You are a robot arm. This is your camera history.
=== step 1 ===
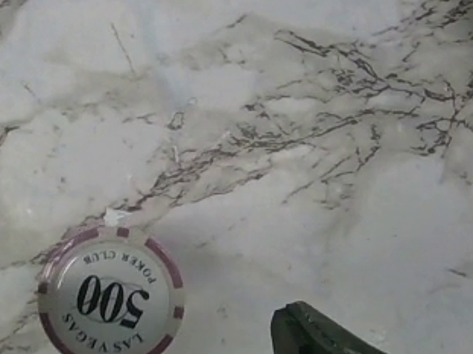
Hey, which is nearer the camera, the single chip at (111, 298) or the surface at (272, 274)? The single chip at (111, 298).
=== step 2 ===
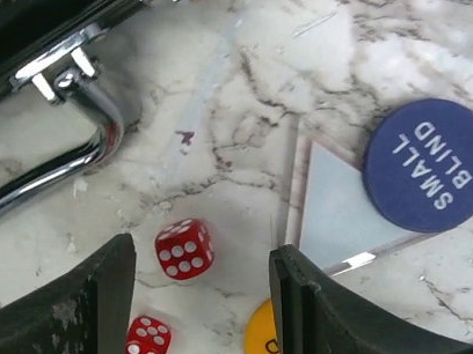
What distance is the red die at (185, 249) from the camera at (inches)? 6.4 inches.
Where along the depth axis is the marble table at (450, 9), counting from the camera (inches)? 6.2 inches.
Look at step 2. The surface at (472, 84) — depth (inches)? 6.4 inches.
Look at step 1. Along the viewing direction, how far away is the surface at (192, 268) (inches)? 8.9 inches.
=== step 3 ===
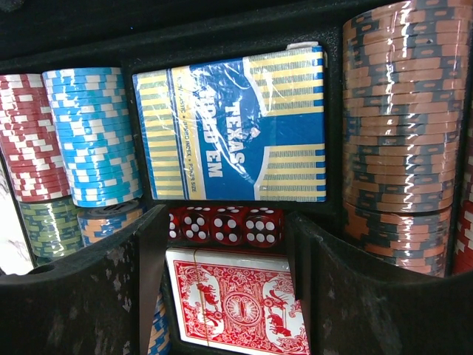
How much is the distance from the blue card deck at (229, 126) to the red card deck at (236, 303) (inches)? 3.9 inches.
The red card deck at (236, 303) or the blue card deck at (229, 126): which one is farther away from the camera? The red card deck.
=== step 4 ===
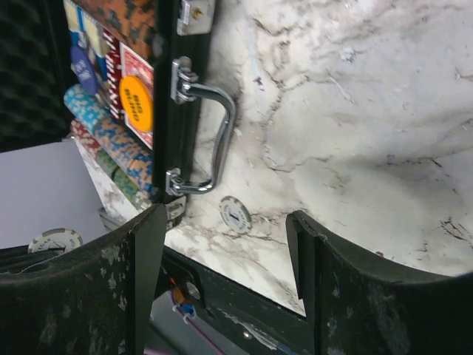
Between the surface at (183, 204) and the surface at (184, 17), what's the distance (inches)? 7.6 inches.
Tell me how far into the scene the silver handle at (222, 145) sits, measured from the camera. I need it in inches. 9.1 inches.
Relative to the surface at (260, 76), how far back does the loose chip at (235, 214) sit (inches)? 3.3 inches.
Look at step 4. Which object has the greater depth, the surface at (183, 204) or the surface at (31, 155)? The surface at (31, 155).
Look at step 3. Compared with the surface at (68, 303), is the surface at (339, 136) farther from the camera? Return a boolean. True
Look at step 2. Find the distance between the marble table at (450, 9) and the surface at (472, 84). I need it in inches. 1.1 inches.
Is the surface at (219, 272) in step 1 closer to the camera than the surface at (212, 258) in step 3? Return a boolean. False
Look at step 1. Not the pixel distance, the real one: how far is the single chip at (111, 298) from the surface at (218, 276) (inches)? 3.0 inches.
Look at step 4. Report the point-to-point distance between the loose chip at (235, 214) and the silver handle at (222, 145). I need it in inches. 2.8 inches.
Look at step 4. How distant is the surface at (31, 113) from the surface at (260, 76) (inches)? 13.2 inches.
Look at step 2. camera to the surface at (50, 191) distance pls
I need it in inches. 7.0 inches.
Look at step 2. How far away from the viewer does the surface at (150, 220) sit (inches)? 7.1 inches.
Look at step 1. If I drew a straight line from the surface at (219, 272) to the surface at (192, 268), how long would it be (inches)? 0.4 inches.
